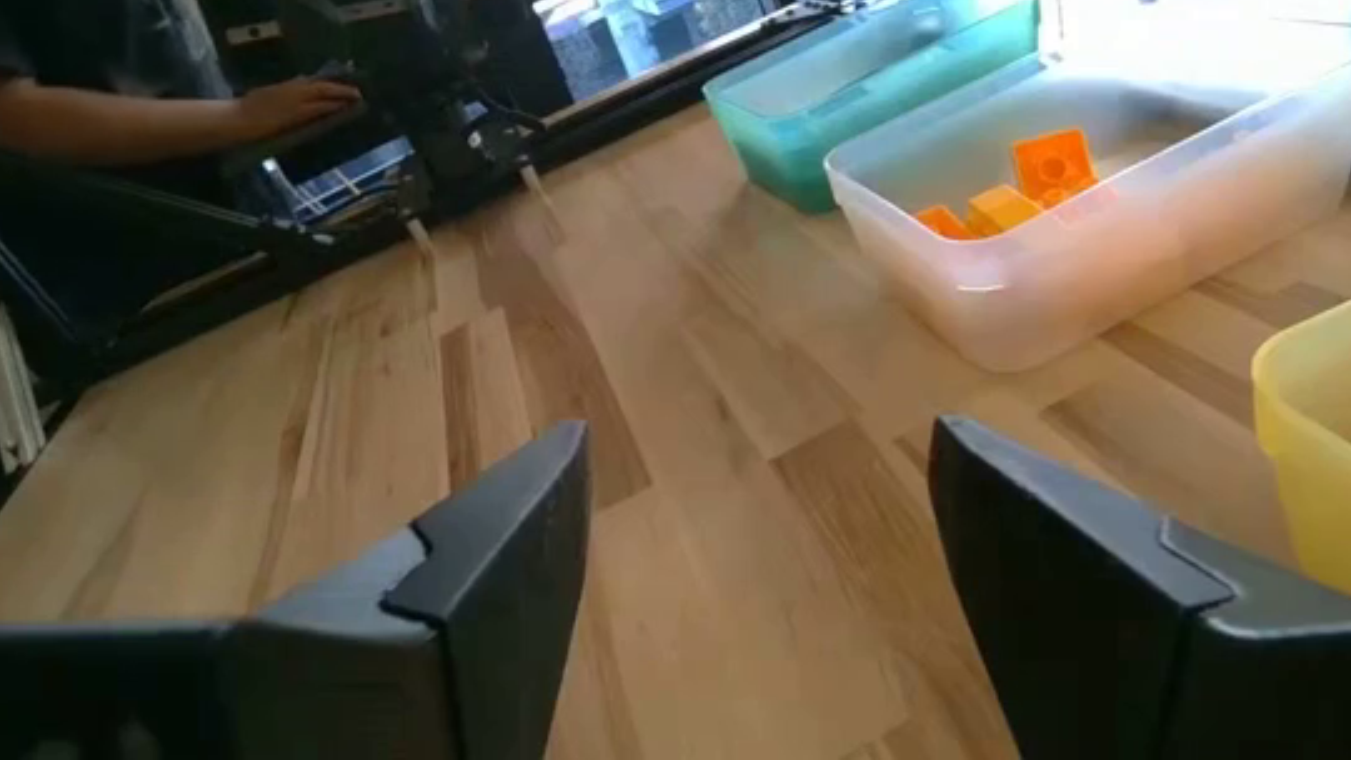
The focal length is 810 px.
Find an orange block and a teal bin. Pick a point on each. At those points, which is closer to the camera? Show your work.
Orange block: at (1054, 161), depth ≈ 37.9 cm
Teal bin: at (864, 88), depth ≈ 45.7 cm
Comparison: 37.9 < 45.7
Closer: orange block
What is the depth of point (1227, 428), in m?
0.261
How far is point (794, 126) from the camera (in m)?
0.448
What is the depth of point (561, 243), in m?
0.583
